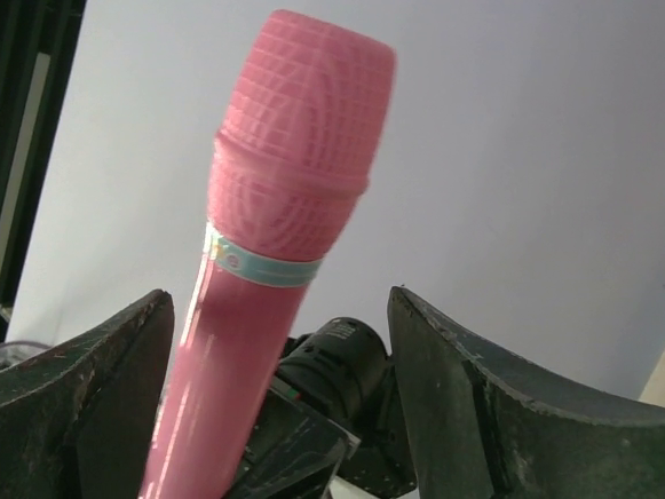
Work out how far the gripper fingertips are from the pink microphone at (295, 141). Report lengths in cm. Leave out the unit. 5.1
